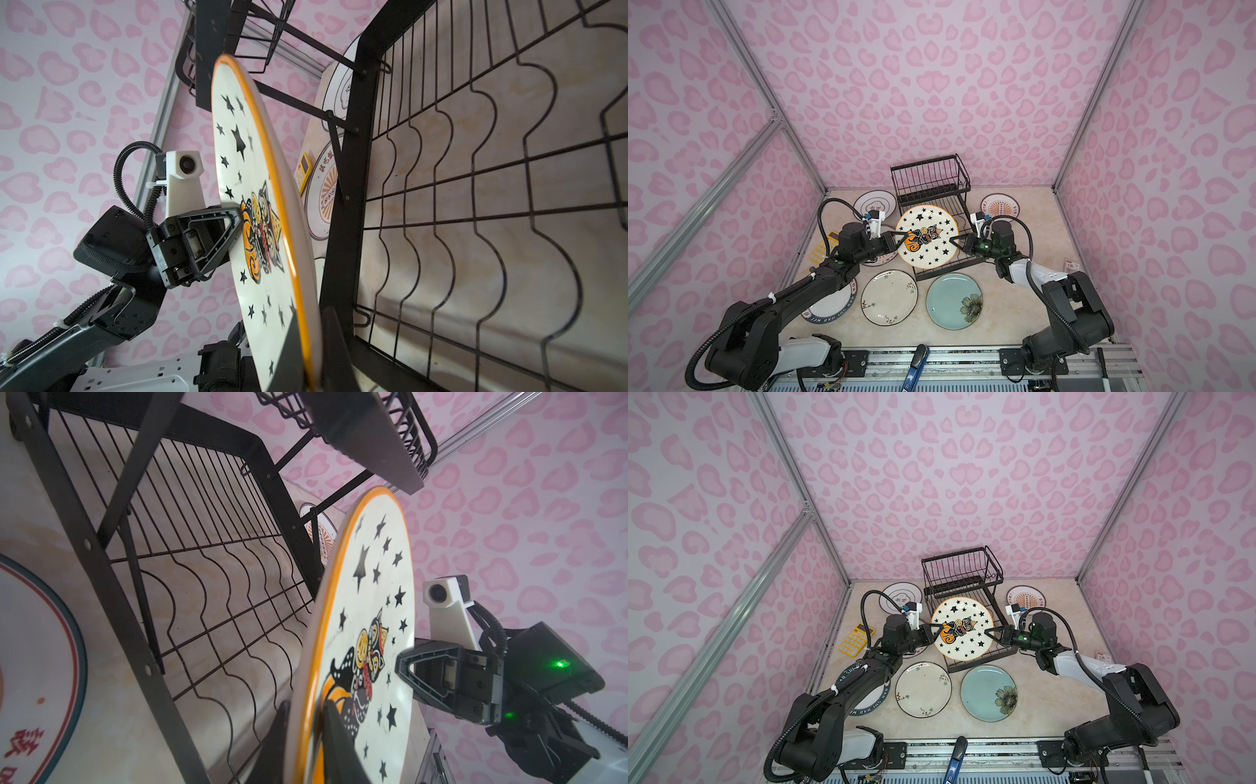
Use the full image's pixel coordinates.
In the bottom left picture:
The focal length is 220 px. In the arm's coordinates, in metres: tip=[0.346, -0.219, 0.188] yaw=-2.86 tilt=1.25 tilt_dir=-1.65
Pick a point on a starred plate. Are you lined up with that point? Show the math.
Starred plate: at (374, 602)
Going straight down, the gripper lands at: (185, 733)
Gap right in the image: about 0.043 m
Gap up in the image: about 0.063 m
Image right, in the arm's axes = (cos(yaw), sin(yaw)) = (cos(-2.86), sin(-2.86)) = (-0.961, -0.278)
Image up, in the arm's axes = (-sin(yaw), cos(yaw)) = (0.278, -0.961)
Move = gap right * image right + gap up * image up = 0.043 * (-0.961, -0.278) + 0.063 * (0.278, -0.961) = (-0.024, -0.072) m
New position = tip + move = (0.346, -0.219) + (-0.024, -0.072) = (0.322, -0.291) m
Distance to move = sqrt((-0.024)^2 + (-0.072)^2) = 0.076 m
Lined up (within 0.02 m)? 0.076 >= 0.02, so no
